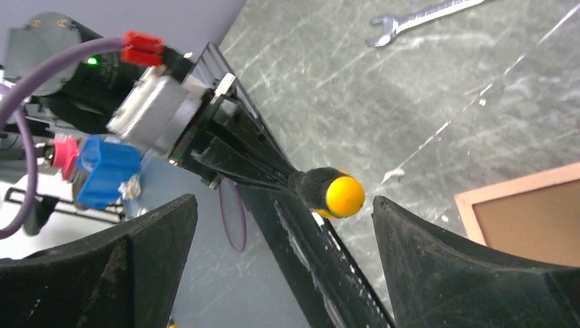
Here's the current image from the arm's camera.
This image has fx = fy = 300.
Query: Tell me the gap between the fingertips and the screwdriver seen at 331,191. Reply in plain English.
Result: Something like 2.6 cm.
